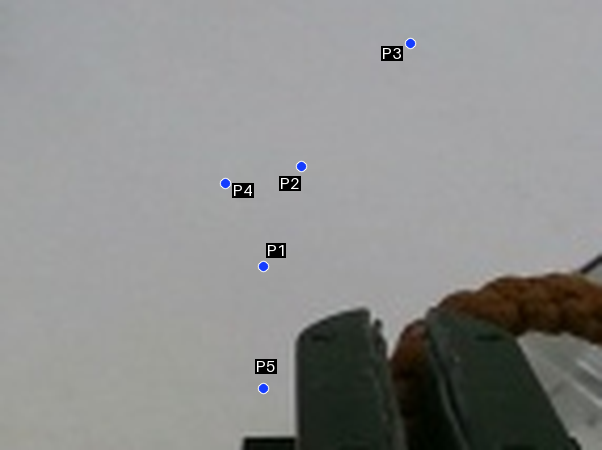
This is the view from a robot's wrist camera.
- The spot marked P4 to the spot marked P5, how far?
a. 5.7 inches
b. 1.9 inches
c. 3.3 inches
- c
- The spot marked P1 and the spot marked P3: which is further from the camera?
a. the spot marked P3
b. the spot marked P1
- a
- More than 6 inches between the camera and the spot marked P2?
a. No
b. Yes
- b
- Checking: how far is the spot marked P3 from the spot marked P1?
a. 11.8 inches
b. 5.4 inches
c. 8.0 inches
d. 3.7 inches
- b
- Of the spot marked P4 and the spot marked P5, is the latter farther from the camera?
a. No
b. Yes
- a
